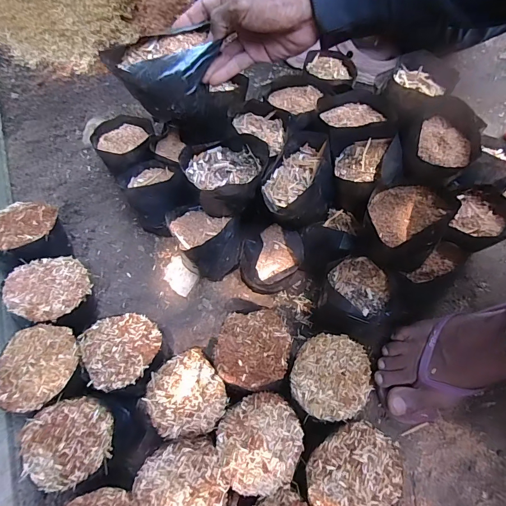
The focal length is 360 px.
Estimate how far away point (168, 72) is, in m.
0.374
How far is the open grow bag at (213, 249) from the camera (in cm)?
55.5
